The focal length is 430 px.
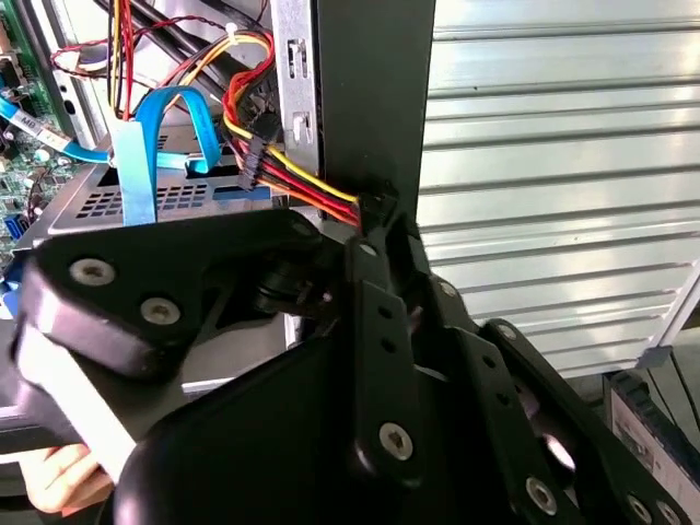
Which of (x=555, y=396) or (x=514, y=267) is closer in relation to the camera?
(x=555, y=396)

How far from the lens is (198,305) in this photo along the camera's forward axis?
0.251ft

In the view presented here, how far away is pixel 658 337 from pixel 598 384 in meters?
0.126

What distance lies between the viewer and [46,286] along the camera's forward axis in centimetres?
6.6

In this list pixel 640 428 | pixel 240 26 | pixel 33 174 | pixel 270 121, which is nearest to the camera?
pixel 270 121

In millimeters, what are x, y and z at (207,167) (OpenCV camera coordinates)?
(-70, -46, 212)

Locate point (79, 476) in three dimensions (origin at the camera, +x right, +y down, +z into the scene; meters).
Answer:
(-0.257, 0.206, 0.408)

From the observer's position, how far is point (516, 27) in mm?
298

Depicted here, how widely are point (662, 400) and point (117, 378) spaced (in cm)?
79.9

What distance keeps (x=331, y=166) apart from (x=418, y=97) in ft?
0.122

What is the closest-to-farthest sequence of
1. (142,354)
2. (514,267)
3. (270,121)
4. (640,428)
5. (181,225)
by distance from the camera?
(142,354)
(181,225)
(270,121)
(514,267)
(640,428)

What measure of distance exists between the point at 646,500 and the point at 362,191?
11.8 cm

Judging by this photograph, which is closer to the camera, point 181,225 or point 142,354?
point 142,354

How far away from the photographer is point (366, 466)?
0.062 metres

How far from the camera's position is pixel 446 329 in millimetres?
105

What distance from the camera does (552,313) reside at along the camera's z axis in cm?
48.5

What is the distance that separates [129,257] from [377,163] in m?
0.098

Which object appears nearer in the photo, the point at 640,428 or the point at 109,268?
the point at 109,268

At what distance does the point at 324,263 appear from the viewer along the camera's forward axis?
0.381 ft

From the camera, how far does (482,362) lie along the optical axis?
9.3 centimetres

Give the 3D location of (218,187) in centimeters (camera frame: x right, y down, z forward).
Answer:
(-6.6, -3.7, 21.8)

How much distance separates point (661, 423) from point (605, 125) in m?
0.430

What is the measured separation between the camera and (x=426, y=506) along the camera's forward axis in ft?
0.215
